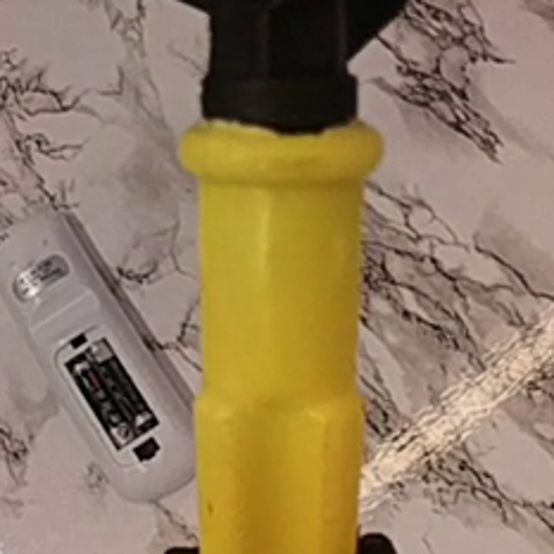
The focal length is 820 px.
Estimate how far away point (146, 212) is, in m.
0.390
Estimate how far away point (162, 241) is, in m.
0.383
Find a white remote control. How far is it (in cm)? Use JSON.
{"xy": [120, 393], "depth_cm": 33.5}
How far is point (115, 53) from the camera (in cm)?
43.0
